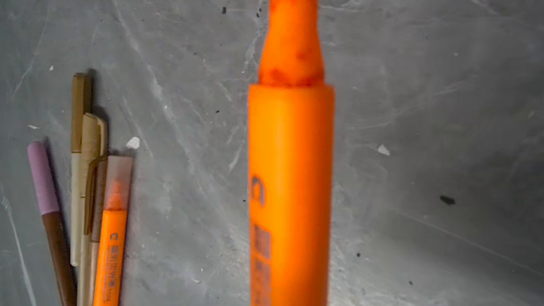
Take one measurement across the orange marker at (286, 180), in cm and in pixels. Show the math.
True size ≈ 1.4 cm
Endpoints: (248, 180), (332, 180)
Size in the image = 332 − 248 = 84 px
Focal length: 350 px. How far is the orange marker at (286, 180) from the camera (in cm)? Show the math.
Depth = focal length × true size / size in the image = 350 × 1.4 / 84 = 5.8 cm
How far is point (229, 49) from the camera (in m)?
0.217
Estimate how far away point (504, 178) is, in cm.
15.0
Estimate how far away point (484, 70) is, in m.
0.155
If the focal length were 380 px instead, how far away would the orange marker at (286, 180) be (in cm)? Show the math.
Depth = focal length × true size / size in the image = 380 × 1.4 / 84 = 6.3 cm
